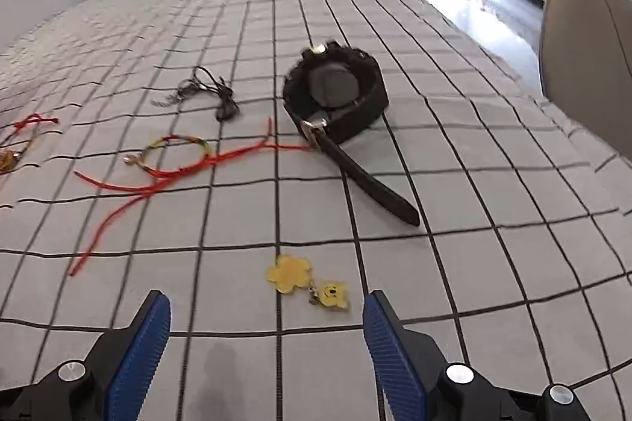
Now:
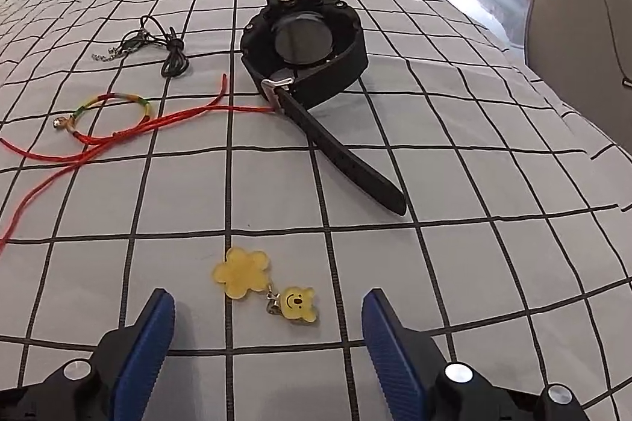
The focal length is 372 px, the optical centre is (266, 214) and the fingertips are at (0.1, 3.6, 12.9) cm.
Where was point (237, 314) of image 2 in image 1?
[286, 304]
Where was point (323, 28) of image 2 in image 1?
[349, 75]
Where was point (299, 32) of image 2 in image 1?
[330, 80]
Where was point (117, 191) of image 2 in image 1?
[185, 214]
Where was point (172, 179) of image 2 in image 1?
[231, 204]
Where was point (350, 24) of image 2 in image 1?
[372, 72]
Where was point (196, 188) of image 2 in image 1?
[250, 211]
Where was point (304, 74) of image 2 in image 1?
[336, 115]
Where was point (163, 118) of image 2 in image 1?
[220, 155]
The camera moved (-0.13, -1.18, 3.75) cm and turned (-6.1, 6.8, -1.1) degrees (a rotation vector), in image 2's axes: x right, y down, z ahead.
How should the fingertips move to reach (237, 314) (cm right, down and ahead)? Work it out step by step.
In image 1: (286, 304)
Lens distortion: small
Corrected for the turn = (286, 304) rotated by (6.1, -6.8, 1.1) degrees = (240, 263)
Shift in y = 263 - 314 = -51 px
Pixels from centre = 263 - 214 = 49 px
Depth = (focal length * move down - pixels from centre * move ahead) / shift = (372 * (-1.18) - 49 * 3.75) / (-51) = (-438.96 - 183.75) / (-51) = -622.71 / (-51) = 12.2 cm
Right of the camera = (x - centre x) * depth / focal length = (237 - 266) * 12.2 / 372 = -1.0 cm
Down from the camera = (y - centre y) * depth / focal length = (314 - 214) * 12.2 / 372 = 3.3 cm
From the fingertips = (right, down, depth) - fingertips = (-1.0, 3.3, 12.2) - (0.1, 3.6, 12.9) = (-1.1, -0.3, -0.7) cm
Is that point where the fingertips would close? yes
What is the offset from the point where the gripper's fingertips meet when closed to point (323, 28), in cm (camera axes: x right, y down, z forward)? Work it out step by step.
In image 1: (349, 75)
Lens distortion: too large to triangulate
Depth ≈ 18.2 cm
Right of the camera ≈ 3.1 cm
Down from the camera ≈ -10.1 cm
From the fingertips = (right, down, depth) - fingertips = (3.1, -10.1, 18.2) - (0.1, 3.6, 12.9) = (3.0, -13.7, 5.3) cm
Is that point where the fingertips would close? no
